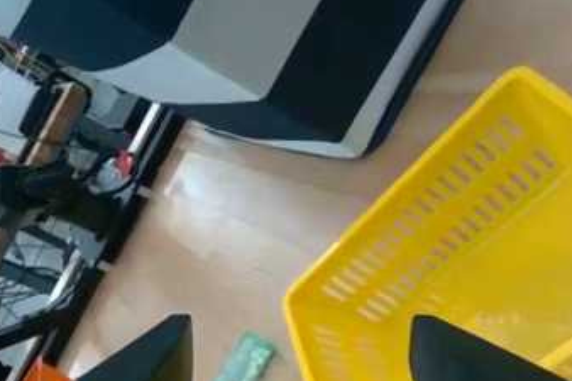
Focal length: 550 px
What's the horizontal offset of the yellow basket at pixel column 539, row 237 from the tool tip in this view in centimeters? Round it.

Looks like 12 cm to the right.

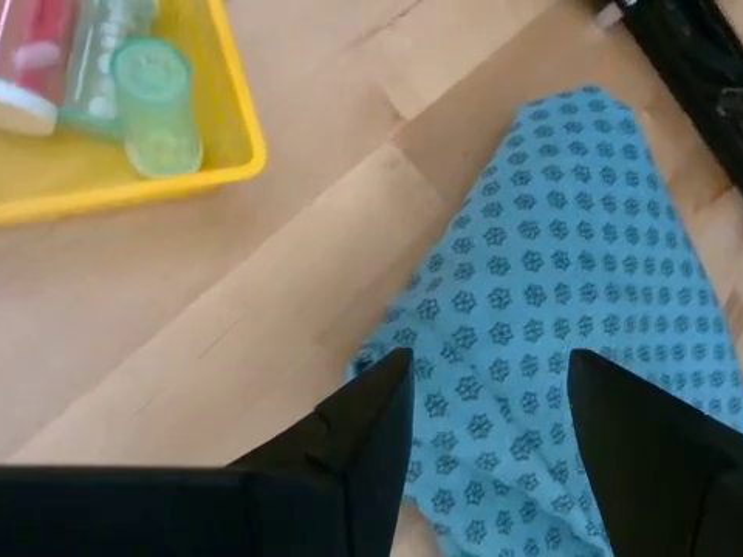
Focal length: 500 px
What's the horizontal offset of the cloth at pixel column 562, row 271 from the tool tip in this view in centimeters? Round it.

Looks like 5 cm to the right.

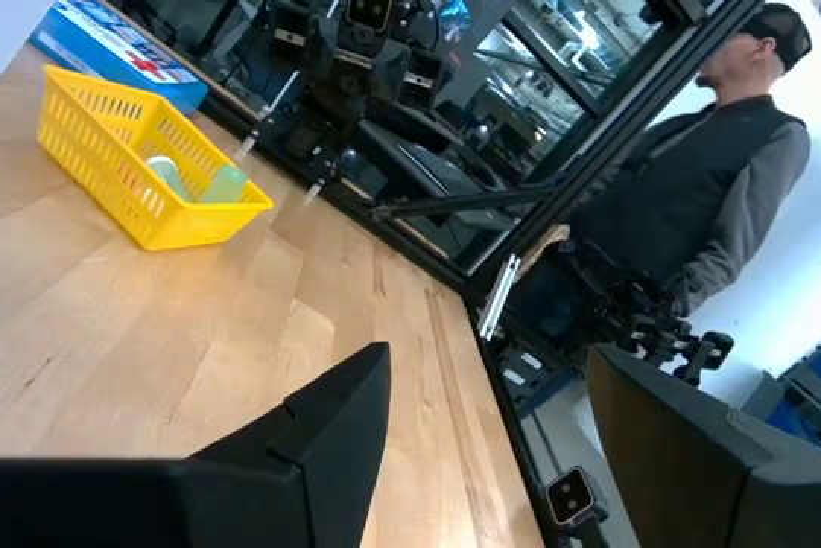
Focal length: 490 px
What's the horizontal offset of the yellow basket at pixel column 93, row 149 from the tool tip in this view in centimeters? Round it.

Looks like 28 cm to the left.

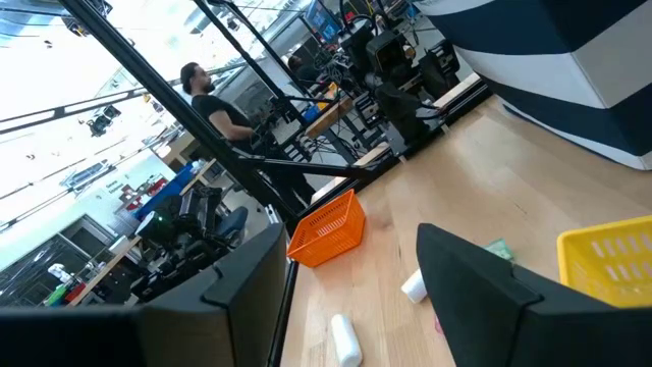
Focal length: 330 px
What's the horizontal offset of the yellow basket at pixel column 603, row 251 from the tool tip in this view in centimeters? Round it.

Looks like 20 cm to the right.

